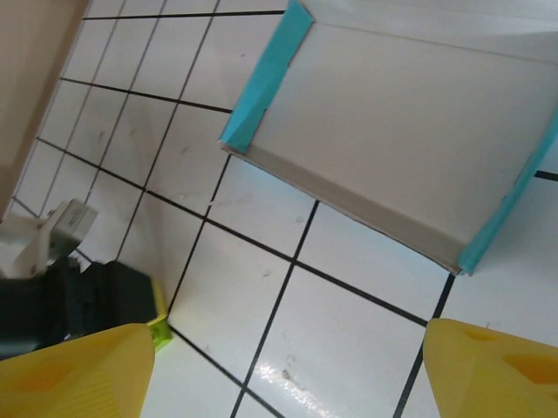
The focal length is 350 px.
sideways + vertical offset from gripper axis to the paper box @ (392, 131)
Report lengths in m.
0.075 m right and 0.018 m up in the tool frame.
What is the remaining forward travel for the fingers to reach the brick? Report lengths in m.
0.151 m more.
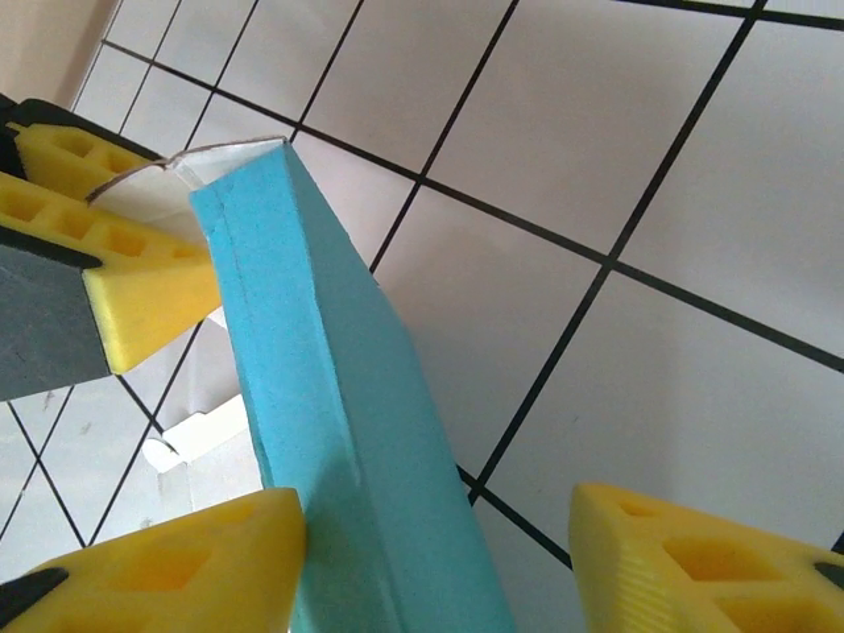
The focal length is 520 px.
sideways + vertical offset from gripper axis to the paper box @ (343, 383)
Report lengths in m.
0.017 m left and 0.018 m up in the tool frame.
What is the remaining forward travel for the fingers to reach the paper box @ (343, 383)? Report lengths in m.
0.016 m more.
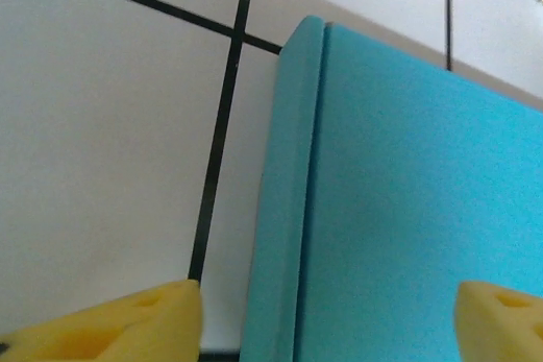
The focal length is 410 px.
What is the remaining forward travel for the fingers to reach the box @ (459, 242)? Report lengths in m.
0.040 m more.
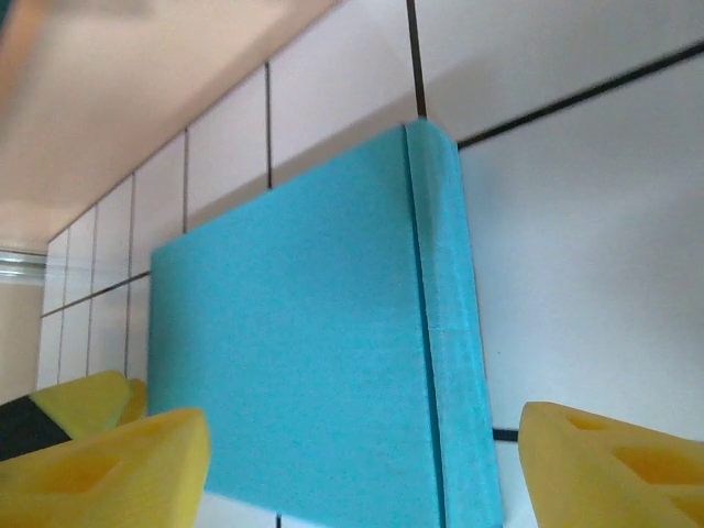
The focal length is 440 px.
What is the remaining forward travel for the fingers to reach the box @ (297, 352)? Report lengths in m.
0.066 m more.
